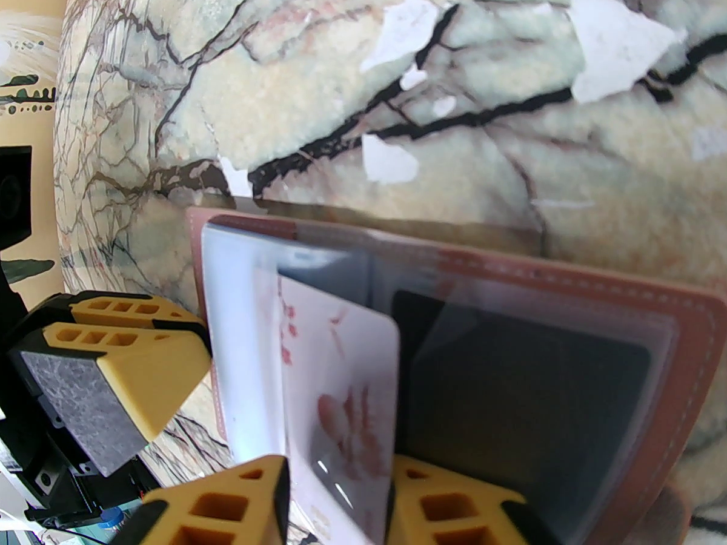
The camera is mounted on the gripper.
(1) To tow the dark rectangle at pixel column 521, row 386 farther from the credit cards at pixel column 343, row 367, which way should the robot drag it, right or left?
Solution: Right
(2) A box must be placed so both the credit cards at pixel column 343, row 367 and the dark rectangle at pixel column 521, row 386 are to its right in the image. Which one should it sit just beside, the credit cards at pixel column 343, row 367 or the dark rectangle at pixel column 521, row 386?
Solution: The credit cards
